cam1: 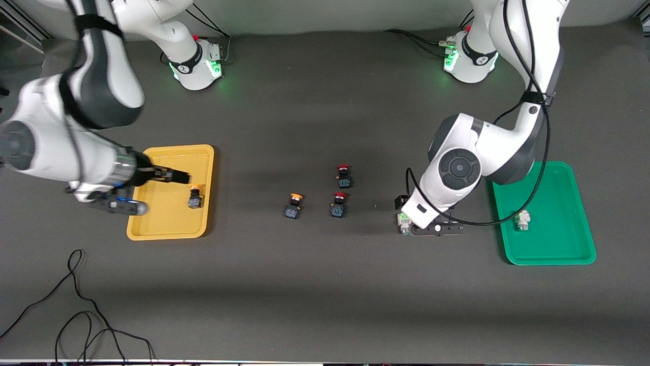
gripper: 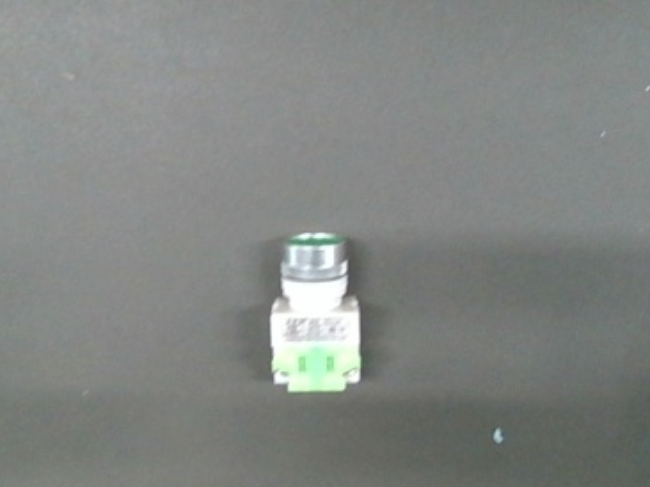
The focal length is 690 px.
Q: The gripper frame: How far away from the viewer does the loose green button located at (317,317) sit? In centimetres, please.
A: Around 28.4 cm
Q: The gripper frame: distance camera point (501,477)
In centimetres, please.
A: Around 32.6 cm
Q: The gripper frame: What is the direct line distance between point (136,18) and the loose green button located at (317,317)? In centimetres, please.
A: Around 14.5 cm
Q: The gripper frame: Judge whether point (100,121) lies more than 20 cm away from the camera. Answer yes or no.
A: Yes
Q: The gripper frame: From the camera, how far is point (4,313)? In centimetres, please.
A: Around 30.9 cm
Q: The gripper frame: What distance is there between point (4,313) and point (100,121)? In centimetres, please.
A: Around 10.0 cm
